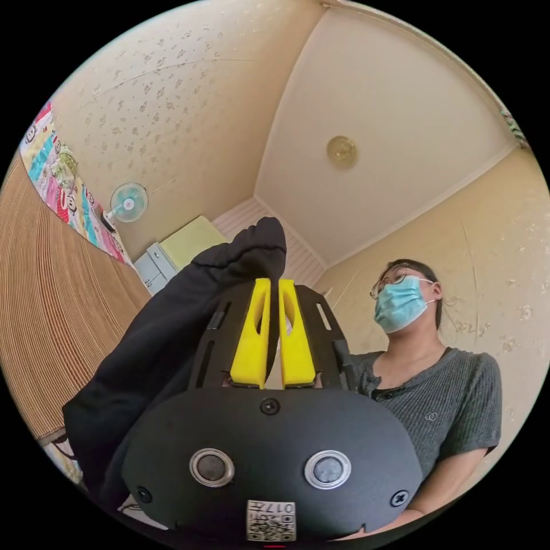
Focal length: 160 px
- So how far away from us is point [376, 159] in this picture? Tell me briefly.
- Point [376, 159] lies at roughly 4.9 feet from the camera.
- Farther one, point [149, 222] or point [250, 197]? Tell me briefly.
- Between point [149, 222] and point [250, 197], the object deeper in the scene is point [250, 197].
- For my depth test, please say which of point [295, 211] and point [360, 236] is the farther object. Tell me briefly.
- Of point [295, 211] and point [360, 236], the one with the larger depth is point [295, 211].
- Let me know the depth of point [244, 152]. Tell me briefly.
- The estimated depth of point [244, 152] from the camera is 6.8 feet.
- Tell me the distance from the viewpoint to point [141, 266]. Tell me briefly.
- From the lens, point [141, 266] is about 6.3 feet away.
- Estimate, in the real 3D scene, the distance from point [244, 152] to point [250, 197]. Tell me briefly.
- The segment joining point [244, 152] and point [250, 197] has a length of 4.3 feet.
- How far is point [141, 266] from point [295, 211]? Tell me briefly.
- A string stretched from point [141, 266] to point [295, 211] would measure 9.6 feet.
